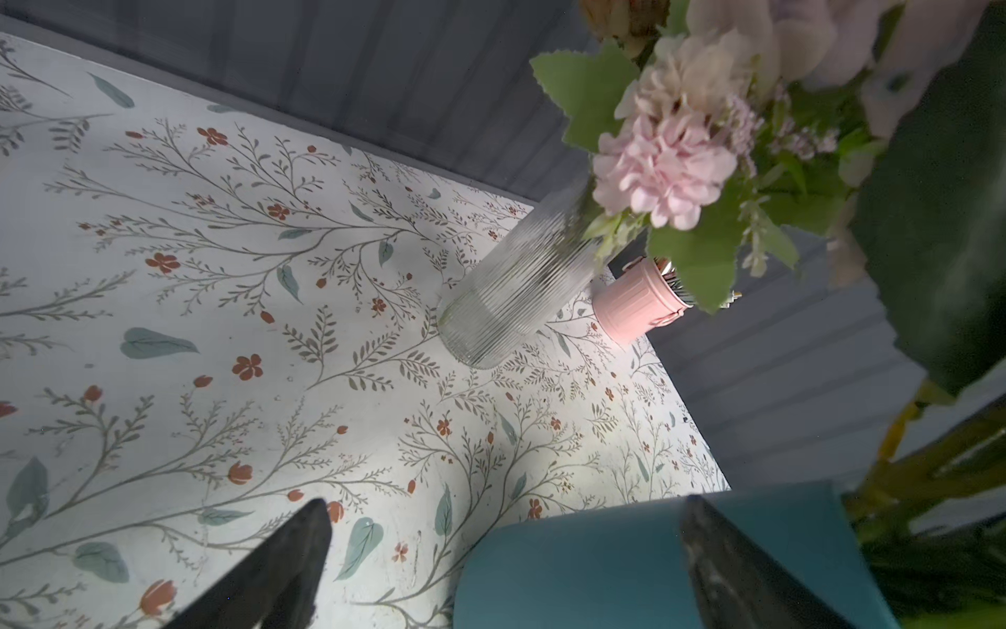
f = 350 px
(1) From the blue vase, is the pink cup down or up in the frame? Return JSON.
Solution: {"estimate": "up"}
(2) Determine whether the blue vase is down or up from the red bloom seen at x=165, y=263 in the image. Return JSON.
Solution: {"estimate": "down"}
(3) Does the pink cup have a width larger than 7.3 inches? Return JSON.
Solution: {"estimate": false}
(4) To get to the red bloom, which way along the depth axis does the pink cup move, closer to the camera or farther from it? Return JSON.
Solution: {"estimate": "closer"}
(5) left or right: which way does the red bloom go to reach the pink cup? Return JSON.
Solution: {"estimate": "right"}
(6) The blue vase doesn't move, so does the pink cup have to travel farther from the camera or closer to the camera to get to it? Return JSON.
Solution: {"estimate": "closer"}
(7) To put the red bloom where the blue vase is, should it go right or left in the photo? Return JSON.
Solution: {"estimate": "right"}
